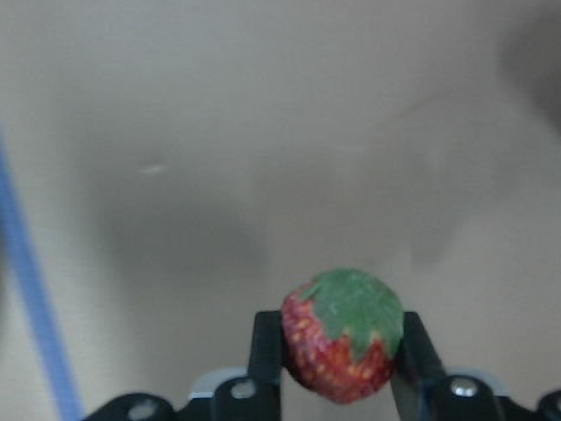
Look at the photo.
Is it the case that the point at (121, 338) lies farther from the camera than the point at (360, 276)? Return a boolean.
true
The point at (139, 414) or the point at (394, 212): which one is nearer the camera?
the point at (139, 414)
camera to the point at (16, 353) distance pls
20.4 cm
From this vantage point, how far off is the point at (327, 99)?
16.4 cm
